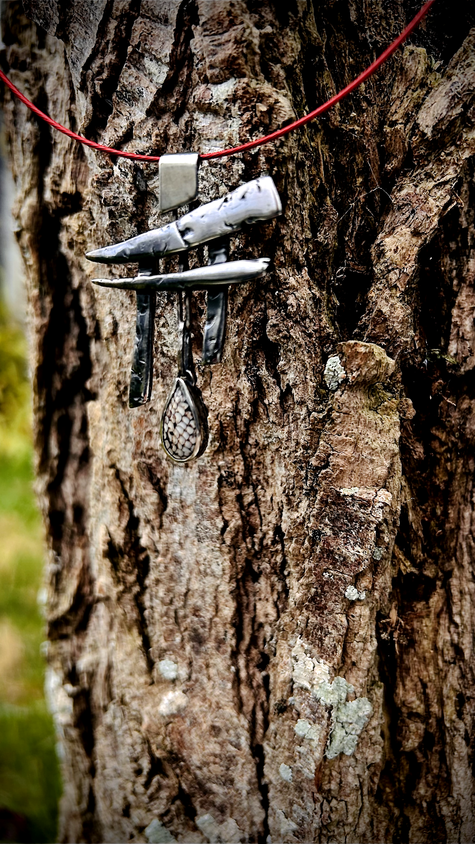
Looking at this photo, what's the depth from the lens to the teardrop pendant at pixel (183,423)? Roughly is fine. 0.14 metres.
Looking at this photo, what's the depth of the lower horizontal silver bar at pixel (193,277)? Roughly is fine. 0.13 metres.
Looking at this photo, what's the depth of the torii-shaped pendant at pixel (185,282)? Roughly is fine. 0.13 metres.
